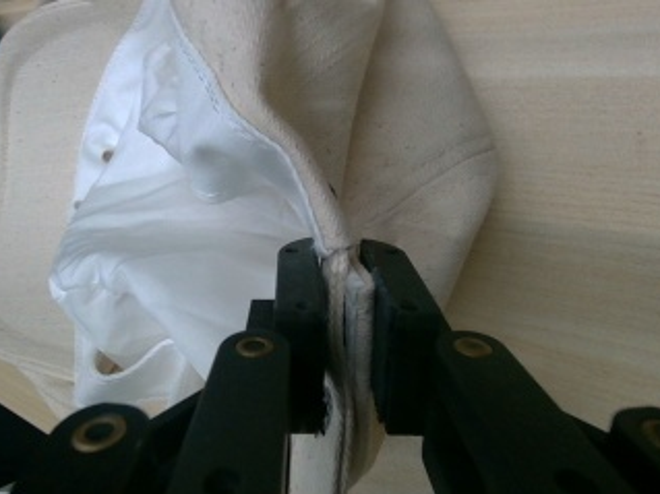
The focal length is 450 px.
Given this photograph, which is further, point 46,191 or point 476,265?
point 46,191

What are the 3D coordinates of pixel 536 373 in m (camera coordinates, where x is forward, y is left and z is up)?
(0.136, -0.060, -0.037)

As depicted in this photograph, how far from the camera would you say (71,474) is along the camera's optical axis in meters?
0.047

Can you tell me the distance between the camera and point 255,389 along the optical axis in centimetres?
6.1

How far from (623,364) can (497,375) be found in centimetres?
8.5

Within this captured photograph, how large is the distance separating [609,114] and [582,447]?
116 mm

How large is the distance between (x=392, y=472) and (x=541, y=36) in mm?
148

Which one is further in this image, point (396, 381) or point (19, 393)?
point (19, 393)

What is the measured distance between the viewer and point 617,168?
134 millimetres

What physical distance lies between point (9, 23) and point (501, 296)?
1.134ft

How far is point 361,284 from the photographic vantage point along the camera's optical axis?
88mm

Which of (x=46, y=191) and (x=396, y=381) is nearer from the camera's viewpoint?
(x=396, y=381)

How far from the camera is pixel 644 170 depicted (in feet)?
0.429

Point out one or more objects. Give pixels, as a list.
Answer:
- white cap (255, 207)

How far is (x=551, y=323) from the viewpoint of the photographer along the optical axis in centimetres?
13.6

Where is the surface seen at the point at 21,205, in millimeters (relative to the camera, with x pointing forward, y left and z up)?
(237, 171, 23)

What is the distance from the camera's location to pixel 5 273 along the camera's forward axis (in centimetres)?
23.9

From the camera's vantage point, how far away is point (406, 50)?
148 millimetres
